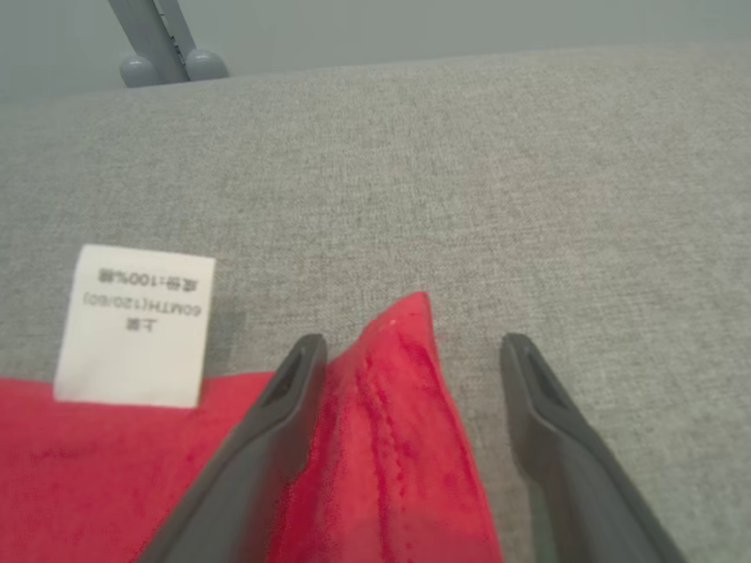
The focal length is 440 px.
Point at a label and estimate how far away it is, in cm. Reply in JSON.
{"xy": [132, 351], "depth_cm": 8.9}
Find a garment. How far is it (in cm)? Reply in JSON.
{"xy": [11, 488], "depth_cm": 8.1}
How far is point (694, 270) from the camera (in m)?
0.111
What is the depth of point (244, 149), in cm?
14.8
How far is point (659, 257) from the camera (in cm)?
11.4
